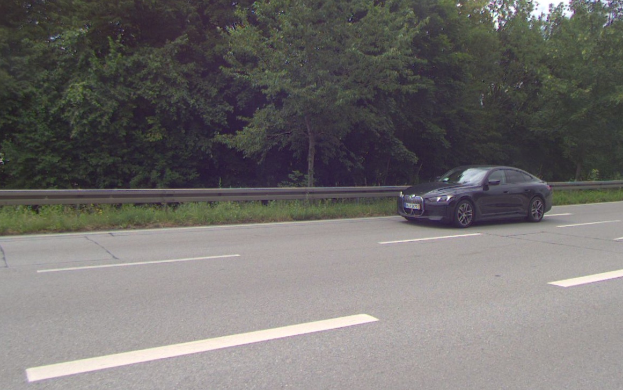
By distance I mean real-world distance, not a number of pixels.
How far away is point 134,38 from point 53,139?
788 cm

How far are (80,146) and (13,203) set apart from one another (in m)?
9.55

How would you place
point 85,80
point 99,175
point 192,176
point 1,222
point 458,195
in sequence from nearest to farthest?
point 1,222 < point 458,195 < point 85,80 < point 99,175 < point 192,176

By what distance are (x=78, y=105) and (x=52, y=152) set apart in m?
2.09

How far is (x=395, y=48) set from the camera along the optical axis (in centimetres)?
1534

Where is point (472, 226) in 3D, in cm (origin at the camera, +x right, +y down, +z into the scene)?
(362, 67, 1214)

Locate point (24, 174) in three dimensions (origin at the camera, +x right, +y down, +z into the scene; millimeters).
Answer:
(-10736, -730, 19332)

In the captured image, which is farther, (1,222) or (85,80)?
(85,80)

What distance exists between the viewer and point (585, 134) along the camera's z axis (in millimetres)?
26276

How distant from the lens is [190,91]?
20.6 meters

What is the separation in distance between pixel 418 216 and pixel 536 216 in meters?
3.46

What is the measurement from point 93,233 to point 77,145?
36.9 ft

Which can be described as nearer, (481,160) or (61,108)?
(61,108)

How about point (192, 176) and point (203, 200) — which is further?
point (192, 176)

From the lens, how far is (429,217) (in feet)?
44.9

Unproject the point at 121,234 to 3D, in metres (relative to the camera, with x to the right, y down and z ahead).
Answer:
(-3.56, 0.70, 9.80)

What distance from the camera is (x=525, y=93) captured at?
33604 mm

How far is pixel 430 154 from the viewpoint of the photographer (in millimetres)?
29568

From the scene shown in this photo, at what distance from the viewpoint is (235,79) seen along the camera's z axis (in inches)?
820

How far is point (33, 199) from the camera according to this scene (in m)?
10.8

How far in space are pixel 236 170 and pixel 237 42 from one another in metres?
8.34

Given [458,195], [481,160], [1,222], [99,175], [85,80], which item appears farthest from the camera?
[481,160]

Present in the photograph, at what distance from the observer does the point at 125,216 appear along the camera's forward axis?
11.6 meters
